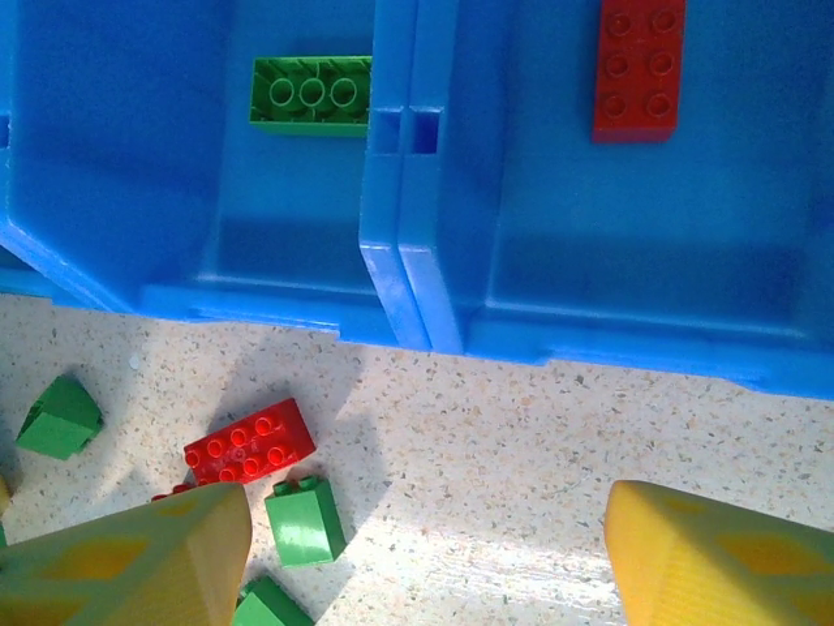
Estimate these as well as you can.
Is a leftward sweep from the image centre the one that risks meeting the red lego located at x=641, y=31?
no
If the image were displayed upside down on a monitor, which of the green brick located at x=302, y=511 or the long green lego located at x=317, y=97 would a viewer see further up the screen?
the green brick
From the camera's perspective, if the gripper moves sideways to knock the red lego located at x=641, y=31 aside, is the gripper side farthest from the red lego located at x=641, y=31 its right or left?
left
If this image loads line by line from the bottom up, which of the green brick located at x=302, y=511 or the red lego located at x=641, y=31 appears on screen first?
the green brick
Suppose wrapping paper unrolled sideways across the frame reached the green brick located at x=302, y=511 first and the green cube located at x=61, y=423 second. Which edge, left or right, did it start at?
right
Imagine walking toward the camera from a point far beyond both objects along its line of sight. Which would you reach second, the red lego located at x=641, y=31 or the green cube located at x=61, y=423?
the red lego
